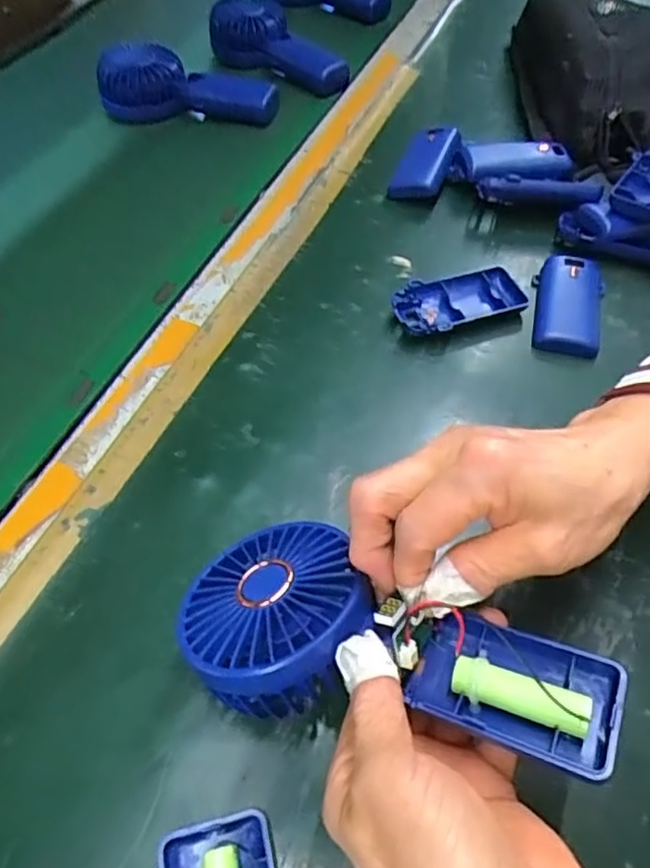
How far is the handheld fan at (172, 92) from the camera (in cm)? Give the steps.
Endpoints: (96, 82), (276, 87)
Real span ≈ 18.1 cm
Apparent span = sqrt((276 - 96)^2 + (87 - 82)^2) = 180 px
Focal length ≈ 600 px
Distance = focal length * real span / apparent span = 600 * 18.1 / 180 = 60.3 cm
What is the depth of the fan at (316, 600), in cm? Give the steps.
Endpoints: (183, 600), (627, 685)
Real span ≈ 18.4 cm
Apparent span = sqrt((627 - 183)^2 + (685 - 600)^2) = 452 px
Distance = focal length * real span / apparent span = 600 * 18.4 / 452 = 24.4 cm
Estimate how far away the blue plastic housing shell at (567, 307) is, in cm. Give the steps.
Endpoints: (570, 256), (565, 354)
Real span ≈ 7.1 cm
Apparent span = sqrt((570 - 565)^2 + (354 - 256)^2) = 98 px
Distance = focal length * real span / apparent span = 600 * 7.1 / 98 = 43.5 cm
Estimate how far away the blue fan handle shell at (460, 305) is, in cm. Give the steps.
Endpoints: (393, 316), (524, 293)
Real span ≈ 9.6 cm
Apparent span = sqrt((524 - 393)^2 + (316 - 293)^2) = 133 px
Distance = focal length * real span / apparent span = 600 * 9.6 / 133 = 43.3 cm
